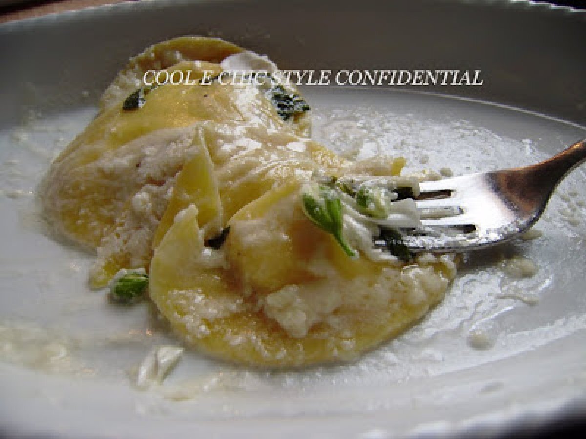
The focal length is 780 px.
Prompt: Not the length, the width: how wide is the green herb garnish seen at (325, 211) in millimeters?
Response: 11 millimetres.

Prompt: What's your best estimate of how long the green herb garnish seen at (325, 211) is in millimeters?
Response: 28 millimetres.

Prompt: depth from camera for the green herb garnish seen at (325, 211)
Options: 419 millimetres | 252 millimetres
Response: 252 millimetres

